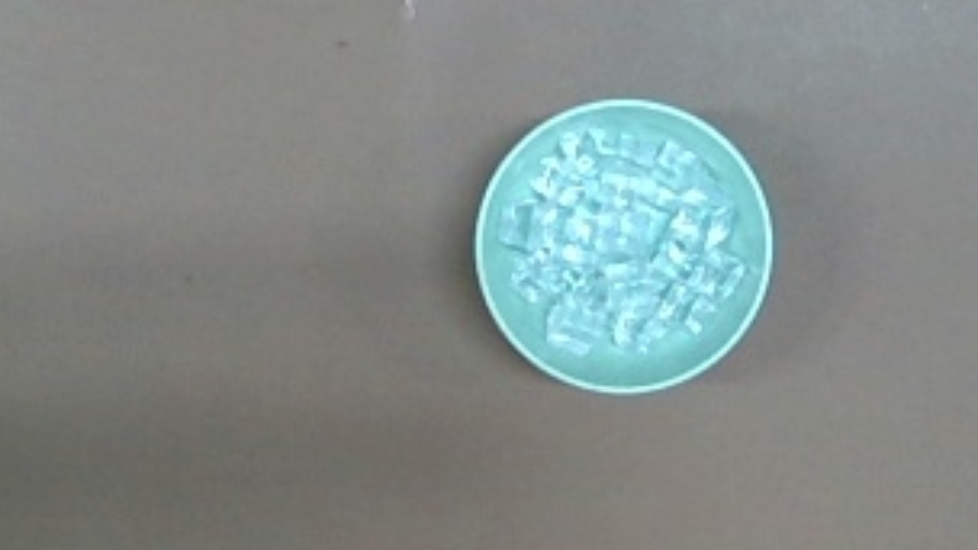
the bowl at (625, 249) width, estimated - 13.8cm
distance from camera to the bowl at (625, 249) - 59.5cm
